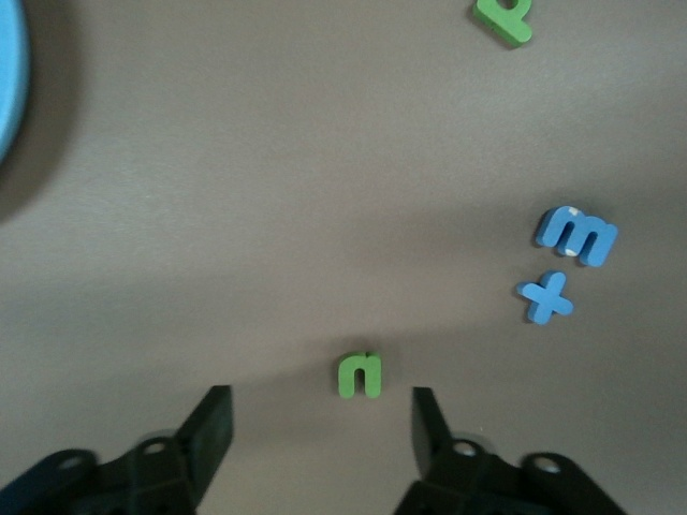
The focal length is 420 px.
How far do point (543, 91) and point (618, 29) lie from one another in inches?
1.90

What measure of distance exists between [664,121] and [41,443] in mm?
389

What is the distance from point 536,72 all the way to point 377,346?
16.8 centimetres

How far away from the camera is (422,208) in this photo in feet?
0.733

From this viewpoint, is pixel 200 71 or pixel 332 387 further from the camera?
pixel 332 387

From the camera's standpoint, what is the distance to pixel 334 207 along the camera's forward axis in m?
0.223

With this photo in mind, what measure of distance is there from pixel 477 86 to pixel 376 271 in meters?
0.111

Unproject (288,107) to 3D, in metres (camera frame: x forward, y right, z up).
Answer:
(0.215, -0.030, 0.080)

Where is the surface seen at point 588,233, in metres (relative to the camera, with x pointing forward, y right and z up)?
(0.219, 0.128, 0.015)

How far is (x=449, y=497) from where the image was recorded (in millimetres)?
86

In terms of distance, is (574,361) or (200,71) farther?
(574,361)

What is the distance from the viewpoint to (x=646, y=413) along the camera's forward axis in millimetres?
240

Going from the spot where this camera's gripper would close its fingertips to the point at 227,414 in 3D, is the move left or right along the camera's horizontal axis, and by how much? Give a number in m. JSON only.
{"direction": "left", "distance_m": 0.033}

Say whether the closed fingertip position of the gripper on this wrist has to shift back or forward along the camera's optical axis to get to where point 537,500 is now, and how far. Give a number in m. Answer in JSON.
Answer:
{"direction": "back", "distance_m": 0.068}

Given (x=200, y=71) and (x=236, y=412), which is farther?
(x=236, y=412)

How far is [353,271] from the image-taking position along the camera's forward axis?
227mm

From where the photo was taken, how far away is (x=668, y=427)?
242mm

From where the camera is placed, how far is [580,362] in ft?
0.774

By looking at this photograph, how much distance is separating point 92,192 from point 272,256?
10.0 centimetres

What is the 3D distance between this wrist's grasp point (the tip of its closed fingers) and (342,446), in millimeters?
89

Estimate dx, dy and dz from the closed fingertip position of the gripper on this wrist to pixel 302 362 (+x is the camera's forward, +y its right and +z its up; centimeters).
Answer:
(6.9, -1.5, 0.6)

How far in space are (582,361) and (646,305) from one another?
0.047m

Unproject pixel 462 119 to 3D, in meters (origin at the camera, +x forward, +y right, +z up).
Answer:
(0.218, 0.060, 0.075)

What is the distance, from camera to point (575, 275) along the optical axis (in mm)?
229

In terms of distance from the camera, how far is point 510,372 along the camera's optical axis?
9.29 inches
